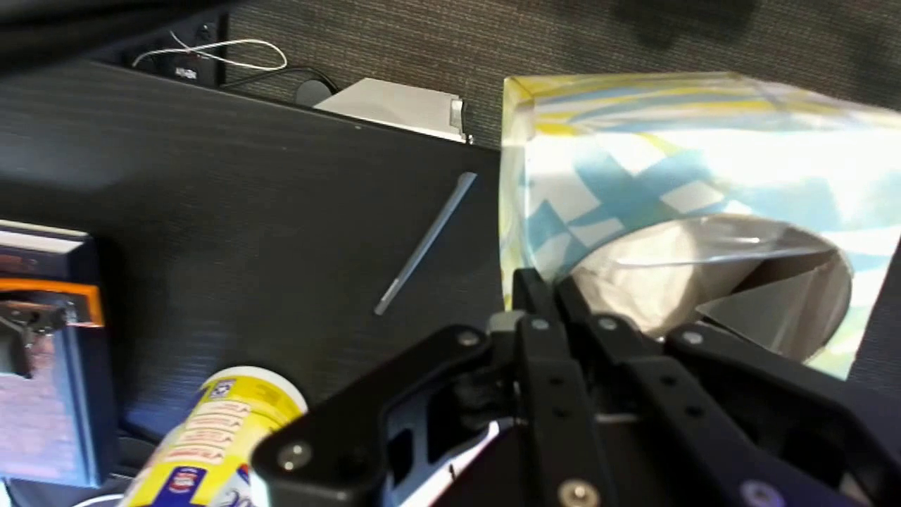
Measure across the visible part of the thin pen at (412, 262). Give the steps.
Physical span ≈ 15.1 cm
Opposite edges: (379, 315), (471, 172)
Span in pixels = sqrt((471 - 379)^2 + (315 - 172)^2) = 170 px
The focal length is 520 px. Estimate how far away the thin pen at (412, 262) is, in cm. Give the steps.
Distance = focal length * physical span / span in pixels = 520 * 15.1 / 170 = 46.2 cm
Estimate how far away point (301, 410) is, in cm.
48.7
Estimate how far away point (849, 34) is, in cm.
103.2
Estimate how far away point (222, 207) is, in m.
0.42
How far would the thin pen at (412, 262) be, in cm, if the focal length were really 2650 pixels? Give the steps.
Distance = focal length * physical span / span in pixels = 2650 * 15.1 / 170 = 235.4 cm
